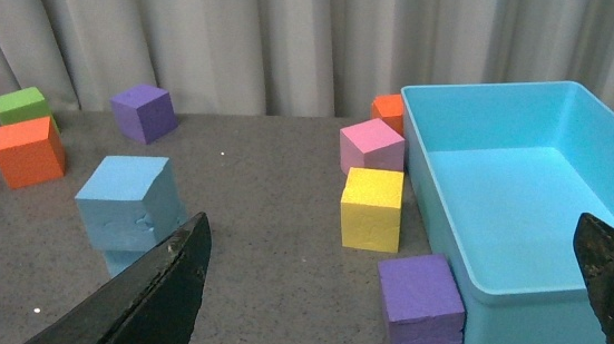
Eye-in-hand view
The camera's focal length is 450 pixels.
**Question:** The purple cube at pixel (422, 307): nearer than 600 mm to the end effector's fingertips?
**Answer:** yep

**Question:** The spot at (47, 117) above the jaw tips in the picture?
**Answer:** yep

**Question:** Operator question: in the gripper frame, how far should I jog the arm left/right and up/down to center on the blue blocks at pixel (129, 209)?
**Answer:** 19.1 cm to the left, 17.7 cm down

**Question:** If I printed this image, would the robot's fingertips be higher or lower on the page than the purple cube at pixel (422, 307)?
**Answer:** higher

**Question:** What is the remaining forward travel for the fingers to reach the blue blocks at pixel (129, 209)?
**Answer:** 20.9 cm

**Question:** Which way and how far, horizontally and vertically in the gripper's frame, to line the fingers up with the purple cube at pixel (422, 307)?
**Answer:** 4.9 cm to the right, 22.0 cm down

